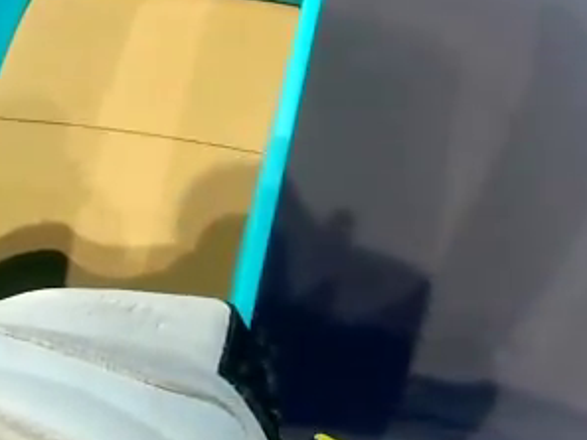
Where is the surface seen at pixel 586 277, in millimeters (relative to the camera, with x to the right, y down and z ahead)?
(315, 50, 367)

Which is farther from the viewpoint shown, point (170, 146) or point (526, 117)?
point (526, 117)

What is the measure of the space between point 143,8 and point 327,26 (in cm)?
16.7

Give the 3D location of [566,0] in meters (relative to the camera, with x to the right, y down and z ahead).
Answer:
(0.333, -0.285, 0.383)

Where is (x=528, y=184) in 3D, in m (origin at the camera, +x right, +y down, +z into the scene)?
(0.229, -0.041, 0.363)

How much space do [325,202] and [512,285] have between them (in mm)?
198

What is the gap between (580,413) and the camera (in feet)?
1.188

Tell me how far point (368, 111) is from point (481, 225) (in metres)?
0.144

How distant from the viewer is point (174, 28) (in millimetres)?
335

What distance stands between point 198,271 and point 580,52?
1.590 ft

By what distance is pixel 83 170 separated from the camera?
12.72 inches

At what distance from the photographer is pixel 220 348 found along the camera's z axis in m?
0.104

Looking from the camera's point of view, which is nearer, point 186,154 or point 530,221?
point 186,154

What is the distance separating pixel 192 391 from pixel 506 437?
1.352 feet

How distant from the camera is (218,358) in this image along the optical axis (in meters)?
0.100

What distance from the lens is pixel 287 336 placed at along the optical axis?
0.337m

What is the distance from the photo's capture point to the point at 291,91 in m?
0.203

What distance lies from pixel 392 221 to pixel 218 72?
0.194 m

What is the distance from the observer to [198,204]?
0.331m

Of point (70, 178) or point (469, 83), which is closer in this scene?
point (70, 178)

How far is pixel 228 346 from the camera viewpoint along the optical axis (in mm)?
107
